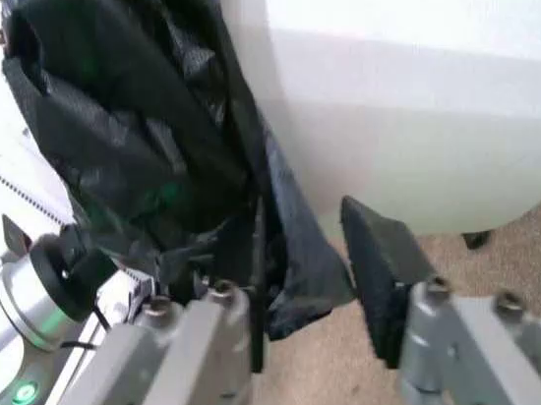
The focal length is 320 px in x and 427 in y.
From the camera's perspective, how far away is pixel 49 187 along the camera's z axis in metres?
1.214

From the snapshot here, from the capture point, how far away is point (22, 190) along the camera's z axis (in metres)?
1.177

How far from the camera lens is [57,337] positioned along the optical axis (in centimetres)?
26.3

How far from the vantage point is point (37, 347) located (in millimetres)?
249

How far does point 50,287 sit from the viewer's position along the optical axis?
0.256 meters

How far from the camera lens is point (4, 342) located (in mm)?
237

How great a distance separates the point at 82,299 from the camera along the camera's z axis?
272 millimetres

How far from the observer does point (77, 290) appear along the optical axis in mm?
268

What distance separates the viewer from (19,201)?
3.883 feet
